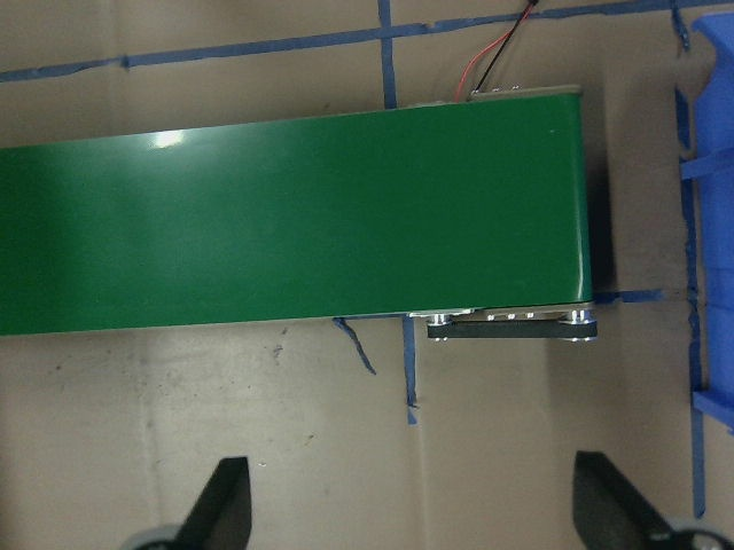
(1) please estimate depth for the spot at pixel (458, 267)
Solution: 389 mm
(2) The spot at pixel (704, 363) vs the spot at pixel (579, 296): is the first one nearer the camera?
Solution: nope
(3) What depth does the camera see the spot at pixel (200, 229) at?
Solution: 407 mm
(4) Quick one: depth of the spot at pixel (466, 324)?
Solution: 410 mm
